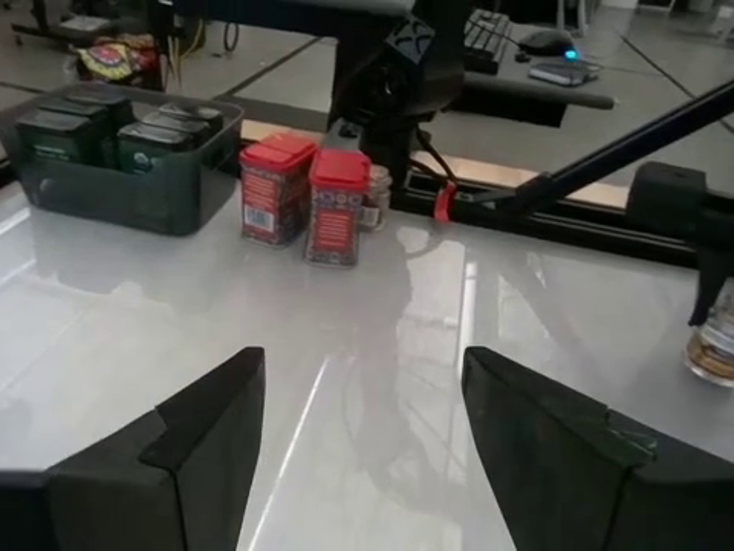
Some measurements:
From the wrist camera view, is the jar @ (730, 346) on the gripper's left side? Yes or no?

no

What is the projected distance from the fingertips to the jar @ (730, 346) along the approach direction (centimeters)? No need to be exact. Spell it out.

twenty-one centimetres

